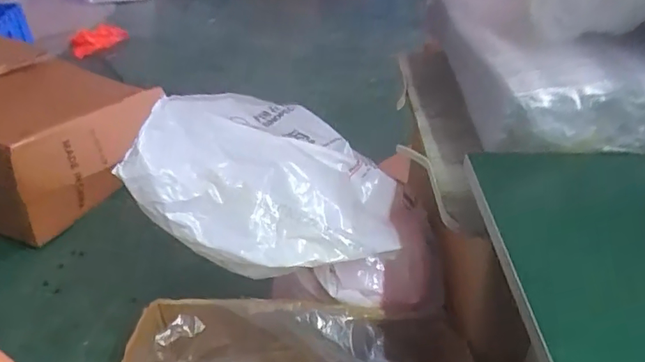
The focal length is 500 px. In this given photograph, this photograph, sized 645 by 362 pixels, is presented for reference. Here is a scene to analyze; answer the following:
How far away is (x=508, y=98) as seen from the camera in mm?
624

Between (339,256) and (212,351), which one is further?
(212,351)

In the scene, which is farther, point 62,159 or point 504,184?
point 62,159

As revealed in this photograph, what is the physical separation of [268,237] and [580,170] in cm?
46.5

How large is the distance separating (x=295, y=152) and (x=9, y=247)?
1368 millimetres

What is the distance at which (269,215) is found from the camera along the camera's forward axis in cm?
81.2

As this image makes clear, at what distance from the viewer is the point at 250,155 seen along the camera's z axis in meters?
0.851

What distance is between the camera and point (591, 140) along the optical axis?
646 millimetres

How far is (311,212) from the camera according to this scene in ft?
2.705

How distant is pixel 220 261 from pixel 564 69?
0.618 metres

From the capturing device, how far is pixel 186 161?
834 mm

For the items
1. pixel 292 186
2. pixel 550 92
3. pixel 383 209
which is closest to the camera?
pixel 550 92

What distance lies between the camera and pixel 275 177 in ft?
2.710

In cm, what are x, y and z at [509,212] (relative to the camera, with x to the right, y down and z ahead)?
(25.9, 4.3, 69.0)

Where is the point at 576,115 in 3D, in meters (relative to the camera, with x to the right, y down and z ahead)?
(0.319, -0.083, 0.625)

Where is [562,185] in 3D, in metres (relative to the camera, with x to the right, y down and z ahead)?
(0.321, 0.006, 0.664)

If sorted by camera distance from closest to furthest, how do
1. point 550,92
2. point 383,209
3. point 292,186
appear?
point 550,92, point 292,186, point 383,209

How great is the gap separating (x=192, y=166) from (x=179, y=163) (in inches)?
0.87

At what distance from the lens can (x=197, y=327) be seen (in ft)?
2.922

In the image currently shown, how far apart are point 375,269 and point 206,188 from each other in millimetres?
338

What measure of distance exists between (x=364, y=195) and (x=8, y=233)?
1.387 meters

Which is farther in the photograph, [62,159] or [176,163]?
[62,159]

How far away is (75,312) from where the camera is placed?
57.59 inches
